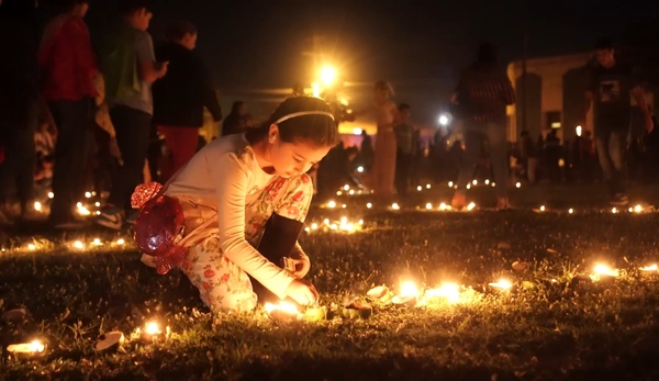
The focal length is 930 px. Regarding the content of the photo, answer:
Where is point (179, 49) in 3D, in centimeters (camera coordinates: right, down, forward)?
(-143, -134, 882)

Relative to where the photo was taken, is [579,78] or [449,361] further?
[579,78]

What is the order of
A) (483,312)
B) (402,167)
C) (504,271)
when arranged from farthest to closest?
(402,167) → (504,271) → (483,312)

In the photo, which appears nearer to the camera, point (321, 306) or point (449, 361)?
point (449, 361)

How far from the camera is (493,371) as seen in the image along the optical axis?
3199 millimetres

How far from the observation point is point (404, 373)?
10.6ft

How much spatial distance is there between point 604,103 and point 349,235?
16.9 feet

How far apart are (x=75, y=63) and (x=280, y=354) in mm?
5387

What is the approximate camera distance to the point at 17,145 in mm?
8102

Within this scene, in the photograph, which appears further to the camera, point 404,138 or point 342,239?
point 404,138

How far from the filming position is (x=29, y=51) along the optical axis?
8062 millimetres

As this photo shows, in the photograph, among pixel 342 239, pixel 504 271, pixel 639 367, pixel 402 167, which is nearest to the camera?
pixel 639 367

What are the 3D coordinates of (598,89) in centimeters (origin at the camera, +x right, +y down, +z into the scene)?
(337, -127, 1165)

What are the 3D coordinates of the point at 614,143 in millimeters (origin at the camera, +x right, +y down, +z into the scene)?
(3527, -584, 11477)

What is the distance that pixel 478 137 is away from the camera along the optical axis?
10609 millimetres

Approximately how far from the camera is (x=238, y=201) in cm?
438

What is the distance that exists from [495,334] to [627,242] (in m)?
3.13

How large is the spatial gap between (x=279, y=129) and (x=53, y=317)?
1386 millimetres

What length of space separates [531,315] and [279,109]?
5.06 ft

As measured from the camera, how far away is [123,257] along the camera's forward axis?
6289 mm

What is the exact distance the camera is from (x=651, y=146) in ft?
60.8

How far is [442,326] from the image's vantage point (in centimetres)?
389

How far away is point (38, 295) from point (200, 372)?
6.24 feet
